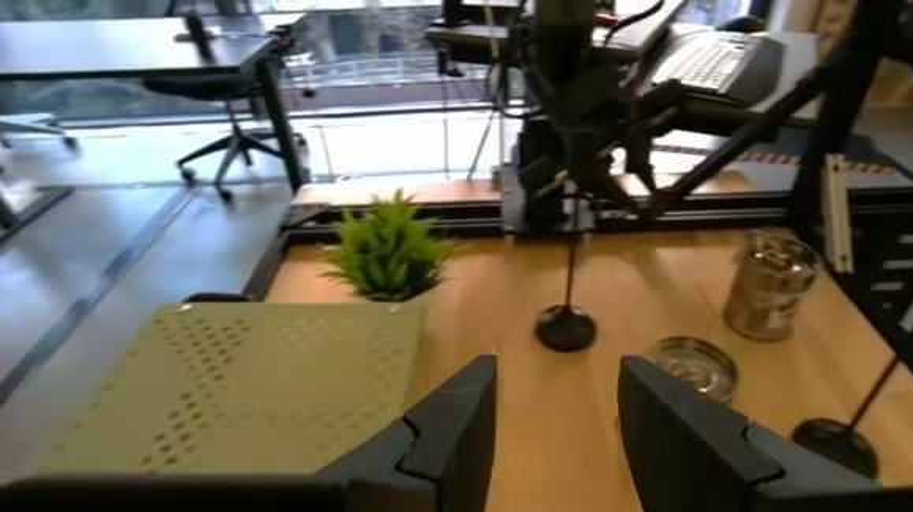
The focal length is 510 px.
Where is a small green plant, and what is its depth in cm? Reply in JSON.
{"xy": [387, 259], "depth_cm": 48.7}
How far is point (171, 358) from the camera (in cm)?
36.8
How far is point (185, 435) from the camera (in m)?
0.317
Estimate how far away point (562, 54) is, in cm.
49.0
